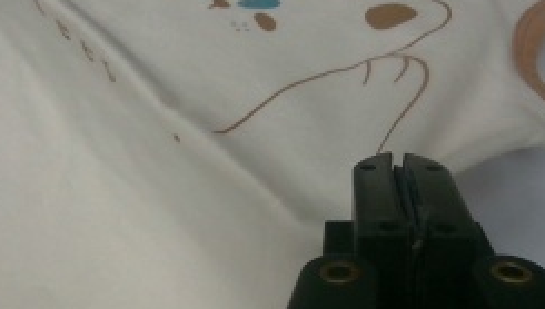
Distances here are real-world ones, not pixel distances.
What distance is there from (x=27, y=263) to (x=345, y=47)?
5.37 inches

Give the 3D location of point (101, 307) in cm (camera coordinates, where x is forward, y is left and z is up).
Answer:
(15.9, 5.3, -4.8)

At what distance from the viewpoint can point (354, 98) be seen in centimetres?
18.1

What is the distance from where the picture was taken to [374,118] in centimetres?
17.4

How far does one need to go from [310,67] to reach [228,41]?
0.037 meters

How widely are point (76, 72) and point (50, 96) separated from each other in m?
0.014

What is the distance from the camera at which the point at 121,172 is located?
0.599 feet

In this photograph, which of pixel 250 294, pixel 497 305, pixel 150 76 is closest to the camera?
pixel 497 305

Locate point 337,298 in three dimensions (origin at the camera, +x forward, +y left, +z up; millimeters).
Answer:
(65, -9, -20)

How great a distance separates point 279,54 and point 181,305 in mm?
102

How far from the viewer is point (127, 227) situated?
17.2 cm

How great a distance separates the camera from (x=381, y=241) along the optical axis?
7.5 centimetres

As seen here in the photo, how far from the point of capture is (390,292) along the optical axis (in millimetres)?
75

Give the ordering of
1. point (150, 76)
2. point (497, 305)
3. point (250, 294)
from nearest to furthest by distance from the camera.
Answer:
point (497, 305), point (250, 294), point (150, 76)

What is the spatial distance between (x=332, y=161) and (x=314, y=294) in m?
0.104

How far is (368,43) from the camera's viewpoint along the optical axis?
7.62 inches

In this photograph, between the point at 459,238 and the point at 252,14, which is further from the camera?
the point at 252,14

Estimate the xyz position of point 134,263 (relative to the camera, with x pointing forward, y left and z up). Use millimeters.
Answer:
(165, 44, -36)

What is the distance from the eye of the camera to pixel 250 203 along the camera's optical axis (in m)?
0.164

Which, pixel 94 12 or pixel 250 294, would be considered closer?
pixel 250 294

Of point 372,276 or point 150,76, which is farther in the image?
point 150,76

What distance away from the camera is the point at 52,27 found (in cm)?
22.2

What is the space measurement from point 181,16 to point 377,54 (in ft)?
0.277
